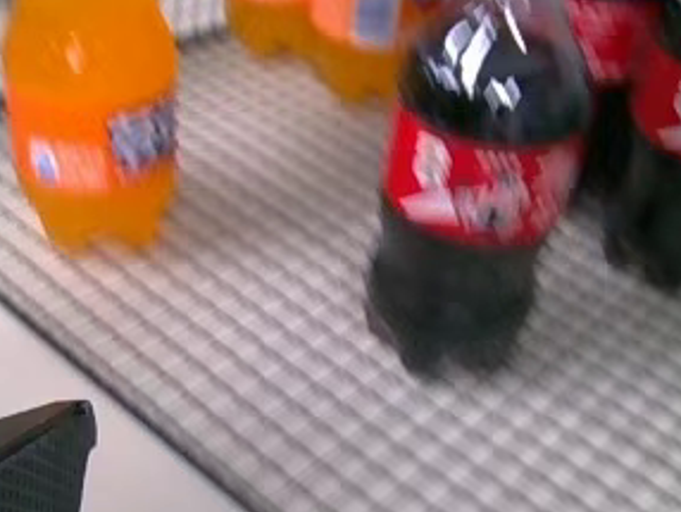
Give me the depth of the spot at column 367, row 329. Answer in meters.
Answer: About 0.354 m.
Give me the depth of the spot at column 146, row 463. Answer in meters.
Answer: About 0.291 m.
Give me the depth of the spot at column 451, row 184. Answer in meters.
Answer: About 0.284 m.
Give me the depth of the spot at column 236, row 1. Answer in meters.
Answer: About 0.498 m.
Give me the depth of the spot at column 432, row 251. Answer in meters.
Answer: About 0.301 m.
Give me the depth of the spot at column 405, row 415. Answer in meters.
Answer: About 0.322 m.
